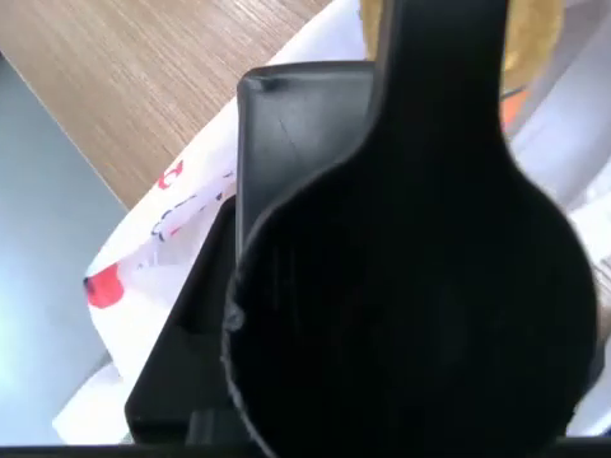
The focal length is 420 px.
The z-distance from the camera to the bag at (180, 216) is 8.3 inches.
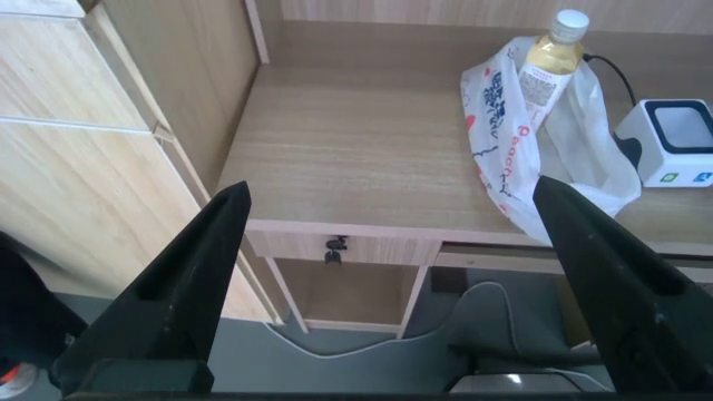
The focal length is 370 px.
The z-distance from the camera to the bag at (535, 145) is 15.8 inches.
